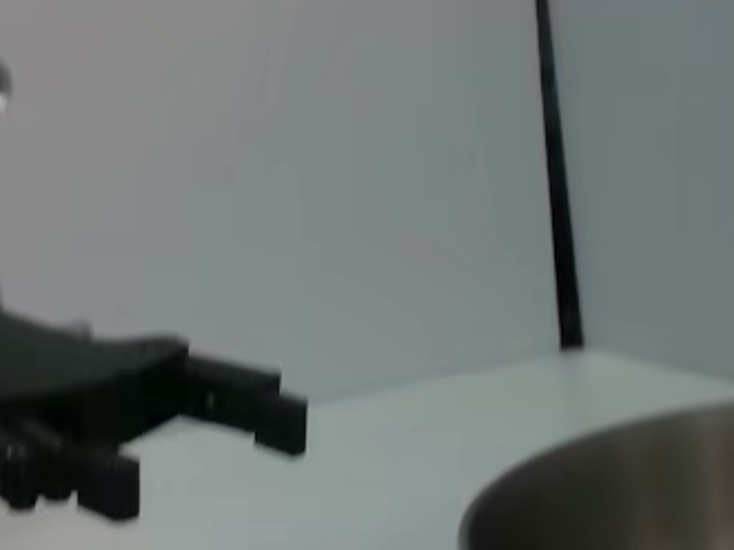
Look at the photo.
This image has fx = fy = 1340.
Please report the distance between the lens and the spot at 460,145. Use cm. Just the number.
106
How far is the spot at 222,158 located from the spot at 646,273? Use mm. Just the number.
322
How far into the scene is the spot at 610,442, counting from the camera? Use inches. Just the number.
17
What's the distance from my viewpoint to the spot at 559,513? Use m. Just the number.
0.42
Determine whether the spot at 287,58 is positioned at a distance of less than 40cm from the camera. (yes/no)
no
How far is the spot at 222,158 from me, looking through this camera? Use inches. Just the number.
39
